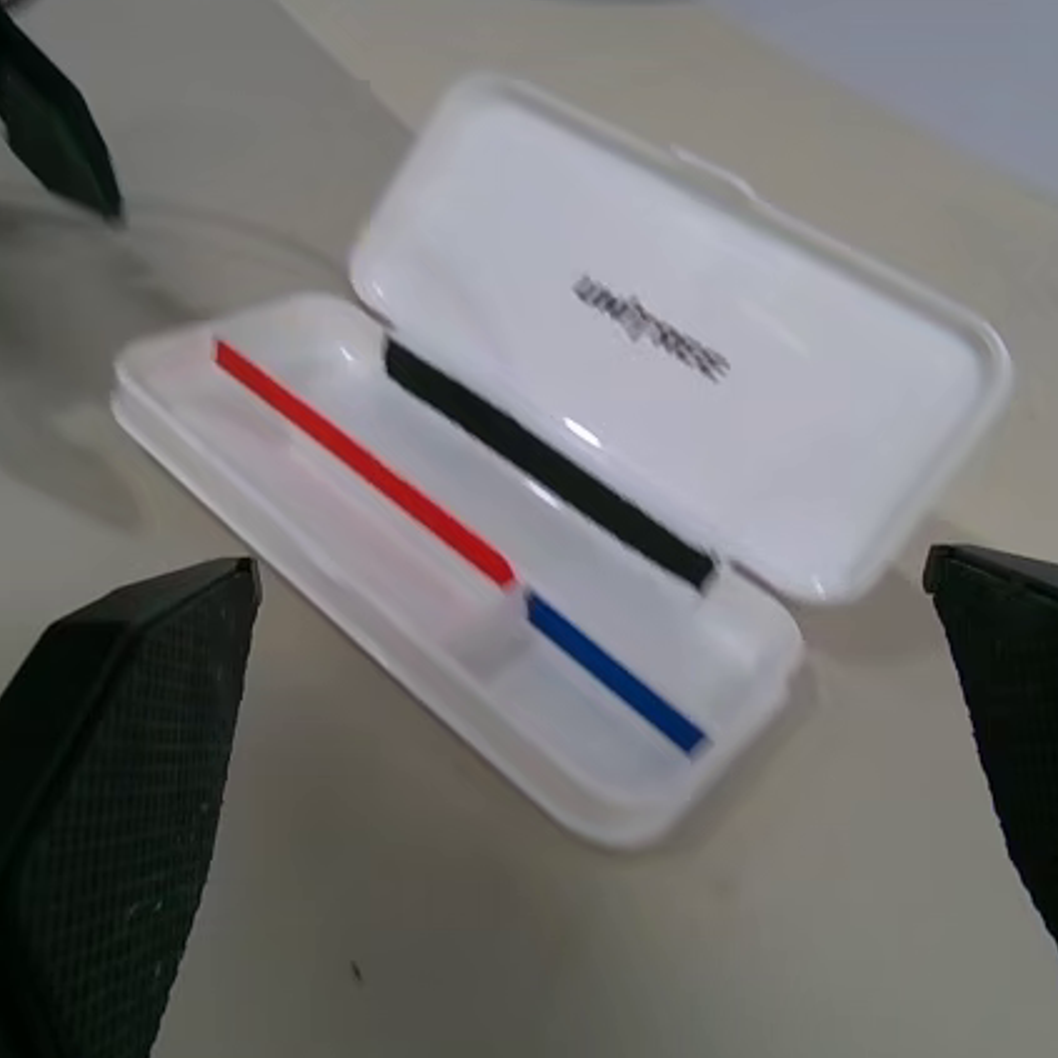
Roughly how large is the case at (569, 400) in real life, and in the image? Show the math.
Real size ≈ 16.2 cm
Endpoints: (356, 638), (754, 195)
Apparent size = sqrt((754 - 356)^2 + (638 - 195)^2) = 596 px
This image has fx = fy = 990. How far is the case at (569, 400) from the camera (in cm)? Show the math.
Distance = focal length * real size / apparent size = 990 * 16.2 / 596 = 26.9 cm
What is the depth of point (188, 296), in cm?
34.8
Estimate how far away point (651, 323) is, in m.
0.283
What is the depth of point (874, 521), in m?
0.250
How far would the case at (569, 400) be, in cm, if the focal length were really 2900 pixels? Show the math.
Distance = focal length * real size / apparent size = 2900 * 16.2 / 596 = 78.8 cm
